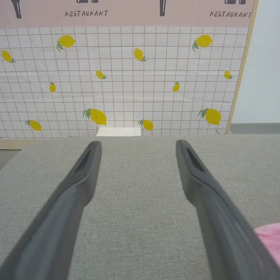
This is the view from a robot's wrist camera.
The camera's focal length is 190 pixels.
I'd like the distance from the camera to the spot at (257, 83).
about 103.1 cm

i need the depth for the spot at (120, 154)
about 39.4 cm

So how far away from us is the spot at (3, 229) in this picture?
about 25.4 cm

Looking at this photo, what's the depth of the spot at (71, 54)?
about 76.2 cm

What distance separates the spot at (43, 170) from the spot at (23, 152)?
about 11.9 cm

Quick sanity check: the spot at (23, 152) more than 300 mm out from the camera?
yes

